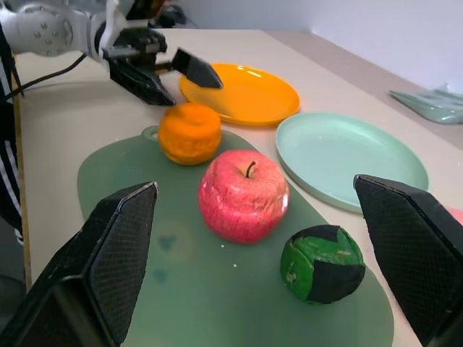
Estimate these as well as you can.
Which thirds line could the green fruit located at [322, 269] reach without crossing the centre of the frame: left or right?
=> right
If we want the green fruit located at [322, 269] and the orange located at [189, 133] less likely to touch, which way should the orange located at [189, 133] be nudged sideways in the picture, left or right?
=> left
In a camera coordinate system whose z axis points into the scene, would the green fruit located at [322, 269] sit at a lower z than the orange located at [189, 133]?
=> yes
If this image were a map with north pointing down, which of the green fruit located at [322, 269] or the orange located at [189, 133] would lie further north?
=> the green fruit
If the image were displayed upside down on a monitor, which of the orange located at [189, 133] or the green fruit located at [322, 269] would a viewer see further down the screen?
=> the orange
